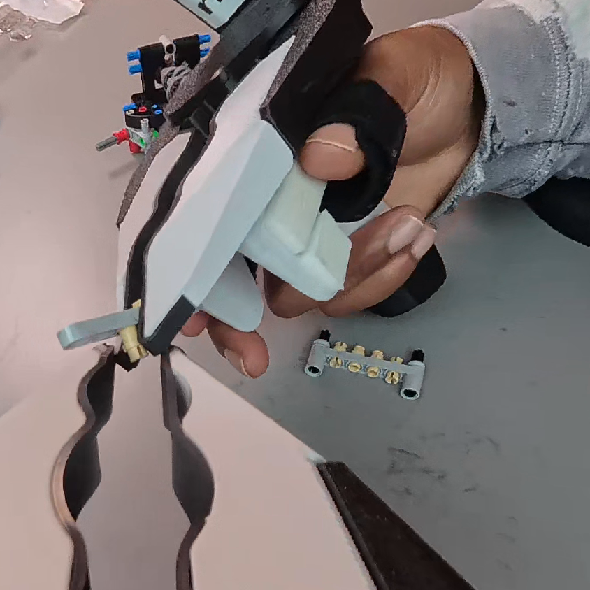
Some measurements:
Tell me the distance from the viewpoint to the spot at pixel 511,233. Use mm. The estimated depth of the spot at pixel 511,233 from the camera is 340 mm.
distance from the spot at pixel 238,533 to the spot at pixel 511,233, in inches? The distance of the spot at pixel 238,533 from the spot at pixel 511,233 is about 11.5 in.
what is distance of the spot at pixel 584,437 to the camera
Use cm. The range from the camera to the spot at pixel 584,437 is 24.8 cm.
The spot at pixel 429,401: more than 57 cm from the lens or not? No.
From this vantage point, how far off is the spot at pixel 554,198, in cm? The spot at pixel 554,198 appears at a camera distance of 34.7 cm.
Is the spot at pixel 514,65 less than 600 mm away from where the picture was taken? Yes.
